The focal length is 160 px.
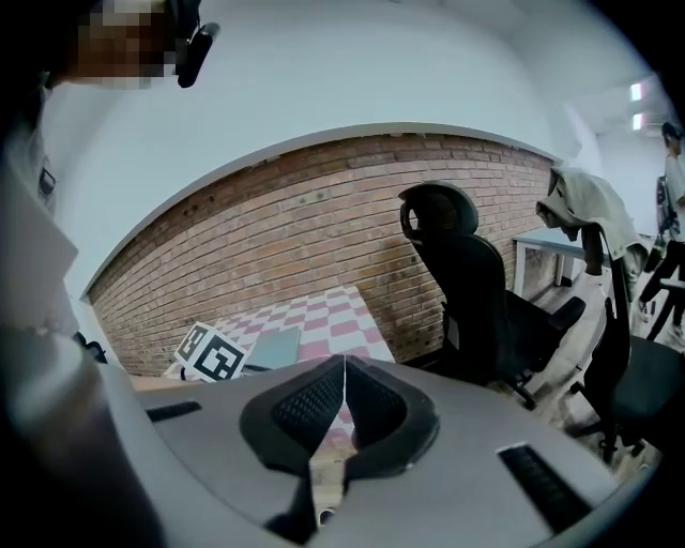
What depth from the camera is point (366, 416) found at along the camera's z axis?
77 millimetres

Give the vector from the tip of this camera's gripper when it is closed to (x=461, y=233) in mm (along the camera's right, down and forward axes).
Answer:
(275, -147, 211)

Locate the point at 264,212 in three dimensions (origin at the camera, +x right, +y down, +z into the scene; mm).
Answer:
(-374, -293, 685)

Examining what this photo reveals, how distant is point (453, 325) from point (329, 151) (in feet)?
3.125

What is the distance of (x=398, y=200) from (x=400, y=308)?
57.6 cm

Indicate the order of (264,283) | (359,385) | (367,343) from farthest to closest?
(264,283), (367,343), (359,385)

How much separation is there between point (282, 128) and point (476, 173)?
3.541 feet

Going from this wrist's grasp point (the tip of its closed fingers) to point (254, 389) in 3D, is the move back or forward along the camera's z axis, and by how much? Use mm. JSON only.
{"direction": "back", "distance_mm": 48}

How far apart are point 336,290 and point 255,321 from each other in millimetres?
400

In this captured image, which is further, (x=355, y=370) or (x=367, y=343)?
(x=367, y=343)

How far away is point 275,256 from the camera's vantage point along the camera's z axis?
74.0 centimetres

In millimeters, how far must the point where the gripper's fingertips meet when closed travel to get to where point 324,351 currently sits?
310

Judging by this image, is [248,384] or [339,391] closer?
[248,384]

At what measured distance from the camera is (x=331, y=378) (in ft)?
0.286

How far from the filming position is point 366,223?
0.746 meters

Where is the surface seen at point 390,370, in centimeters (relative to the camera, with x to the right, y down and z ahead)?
(2.5, 5.4, 8.1)

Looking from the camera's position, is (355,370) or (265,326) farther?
(265,326)

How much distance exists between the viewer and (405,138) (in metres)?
0.652

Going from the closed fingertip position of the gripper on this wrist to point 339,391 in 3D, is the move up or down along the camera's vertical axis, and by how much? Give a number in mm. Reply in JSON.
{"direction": "down", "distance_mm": 25}

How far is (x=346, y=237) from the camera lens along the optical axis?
752 mm

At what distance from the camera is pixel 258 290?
2.526 feet

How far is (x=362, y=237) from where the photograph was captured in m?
0.760

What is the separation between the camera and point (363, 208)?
72.8 cm

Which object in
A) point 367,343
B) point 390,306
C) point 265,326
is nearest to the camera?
point 367,343

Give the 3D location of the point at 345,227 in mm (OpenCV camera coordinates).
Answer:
(2, -223, 742)

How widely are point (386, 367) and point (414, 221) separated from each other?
2.707ft

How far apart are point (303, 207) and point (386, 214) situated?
39.8 centimetres
